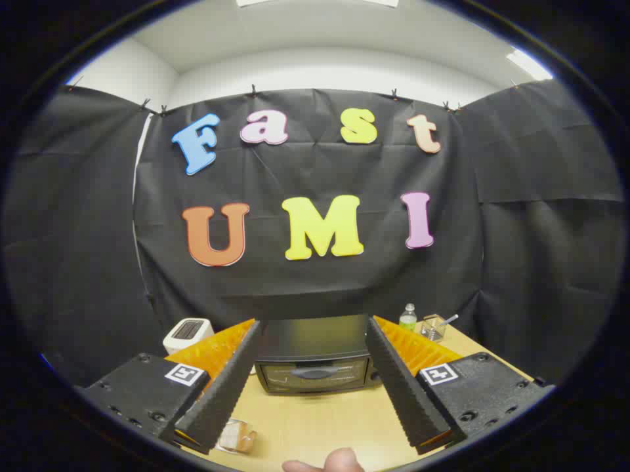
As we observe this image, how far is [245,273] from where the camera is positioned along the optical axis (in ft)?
2.832

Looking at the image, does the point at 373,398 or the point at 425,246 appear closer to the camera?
the point at 373,398

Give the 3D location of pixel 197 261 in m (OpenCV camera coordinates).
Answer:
(-0.524, 0.127, 0.848)

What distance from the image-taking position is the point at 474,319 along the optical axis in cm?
91.0

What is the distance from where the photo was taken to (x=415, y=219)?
0.899 m

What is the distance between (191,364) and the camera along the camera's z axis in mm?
74

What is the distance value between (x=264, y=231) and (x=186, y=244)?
37.5cm

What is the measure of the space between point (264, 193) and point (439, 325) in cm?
90.3

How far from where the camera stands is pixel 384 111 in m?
0.896

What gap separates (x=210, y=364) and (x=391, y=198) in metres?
0.949

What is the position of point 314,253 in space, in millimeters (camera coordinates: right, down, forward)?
(-4, 82, 884)

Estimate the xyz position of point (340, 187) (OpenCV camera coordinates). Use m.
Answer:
(0.110, -0.239, 0.889)

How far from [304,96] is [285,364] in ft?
4.047

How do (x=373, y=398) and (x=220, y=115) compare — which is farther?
(x=220, y=115)

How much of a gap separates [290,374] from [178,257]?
29.96 inches

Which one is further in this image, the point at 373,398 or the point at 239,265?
the point at 239,265

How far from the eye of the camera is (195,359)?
0.260ft

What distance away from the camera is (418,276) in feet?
2.978

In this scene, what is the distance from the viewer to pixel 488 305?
83.1cm

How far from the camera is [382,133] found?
894mm

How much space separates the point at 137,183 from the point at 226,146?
52.1cm
